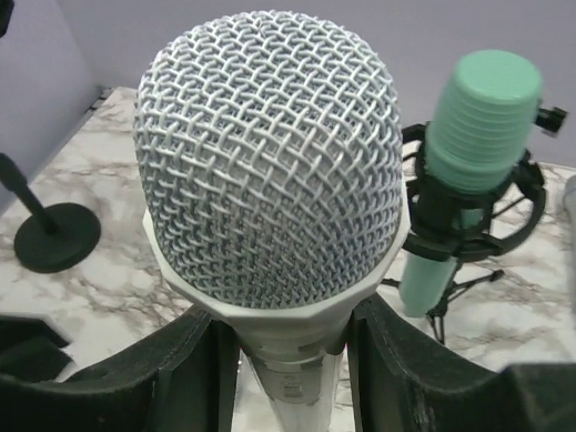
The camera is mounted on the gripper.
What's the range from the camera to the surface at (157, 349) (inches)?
3
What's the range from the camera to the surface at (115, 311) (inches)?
21
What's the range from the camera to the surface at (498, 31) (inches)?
21
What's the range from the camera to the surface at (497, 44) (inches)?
22
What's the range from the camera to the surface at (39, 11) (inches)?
28
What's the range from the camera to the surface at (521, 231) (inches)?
8
